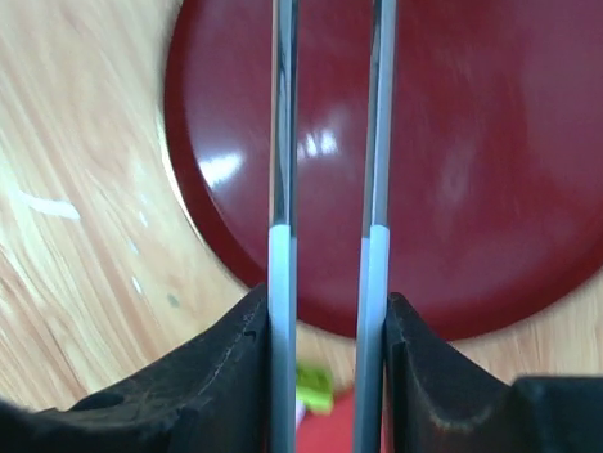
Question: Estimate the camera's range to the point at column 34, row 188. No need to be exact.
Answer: About 35 cm

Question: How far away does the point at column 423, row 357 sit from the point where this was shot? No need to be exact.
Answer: About 9 cm

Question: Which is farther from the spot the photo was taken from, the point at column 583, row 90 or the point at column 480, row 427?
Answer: The point at column 583, row 90

